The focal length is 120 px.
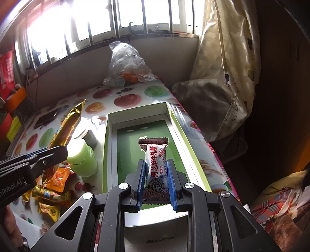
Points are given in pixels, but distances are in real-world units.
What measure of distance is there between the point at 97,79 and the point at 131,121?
1.411ft

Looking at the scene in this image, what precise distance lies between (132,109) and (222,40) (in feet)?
1.619

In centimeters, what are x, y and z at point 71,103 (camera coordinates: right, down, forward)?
(-38.2, -13.3, 44.1)

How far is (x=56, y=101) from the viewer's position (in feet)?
1.630

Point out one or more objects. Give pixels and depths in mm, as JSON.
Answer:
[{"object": "white nougat candy packet", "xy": [156, 167], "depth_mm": 110}, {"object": "green box", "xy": [110, 155], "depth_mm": 224}]

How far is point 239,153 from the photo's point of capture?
1.856ft

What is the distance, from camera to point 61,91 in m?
0.502

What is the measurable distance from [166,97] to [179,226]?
0.348 meters

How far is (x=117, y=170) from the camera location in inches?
8.08

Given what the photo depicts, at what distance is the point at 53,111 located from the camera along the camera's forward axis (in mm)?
396

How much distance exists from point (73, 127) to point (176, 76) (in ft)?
2.086

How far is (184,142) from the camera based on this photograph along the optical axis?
215 mm

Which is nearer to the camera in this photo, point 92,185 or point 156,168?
point 156,168

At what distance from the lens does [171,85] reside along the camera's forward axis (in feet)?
2.116

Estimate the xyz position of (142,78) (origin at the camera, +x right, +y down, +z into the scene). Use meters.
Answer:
(-0.048, -0.210, 0.432)

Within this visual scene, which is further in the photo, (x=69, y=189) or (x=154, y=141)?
(x=69, y=189)

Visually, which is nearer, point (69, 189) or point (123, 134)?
point (69, 189)

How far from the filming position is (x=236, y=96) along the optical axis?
1.353ft
